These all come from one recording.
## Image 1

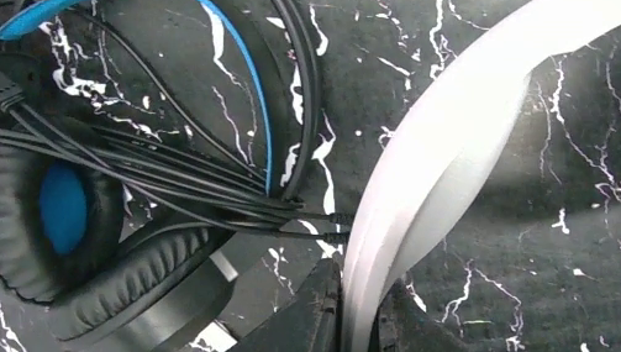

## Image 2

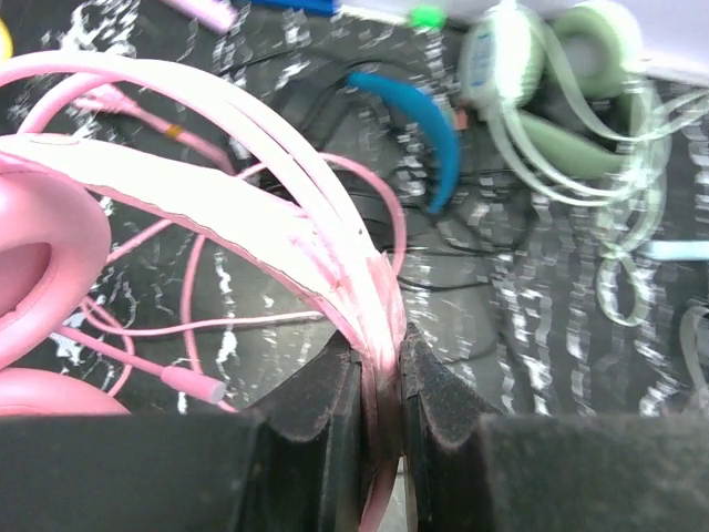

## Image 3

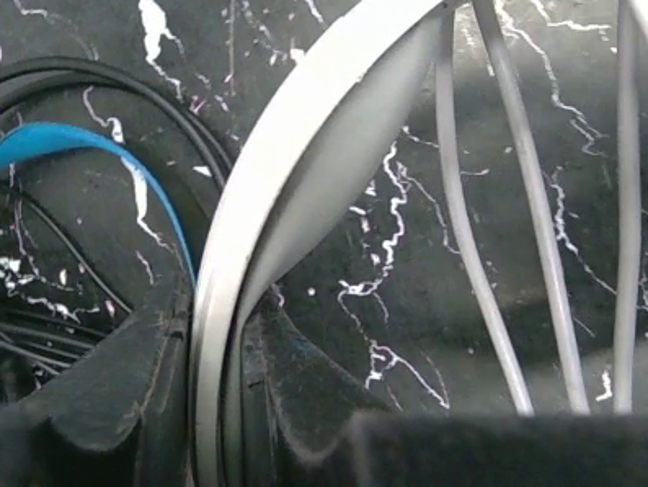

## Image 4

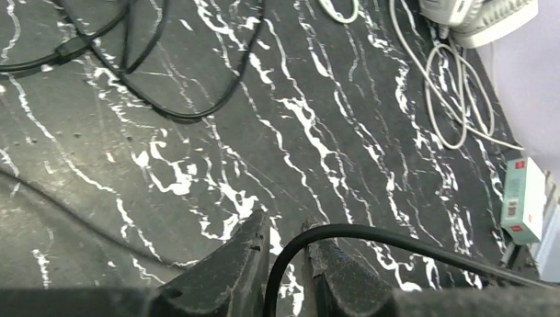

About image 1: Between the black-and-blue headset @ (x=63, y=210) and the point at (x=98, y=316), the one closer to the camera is the point at (x=98, y=316).
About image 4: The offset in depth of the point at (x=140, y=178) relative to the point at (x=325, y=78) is -128 millimetres.
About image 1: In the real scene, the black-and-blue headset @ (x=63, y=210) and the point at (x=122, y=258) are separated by 57 millimetres, point to point.
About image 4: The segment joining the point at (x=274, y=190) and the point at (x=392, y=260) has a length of 153 millimetres.
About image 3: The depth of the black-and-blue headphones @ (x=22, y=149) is 286 millimetres.
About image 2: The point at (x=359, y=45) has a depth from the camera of 518 millimetres.
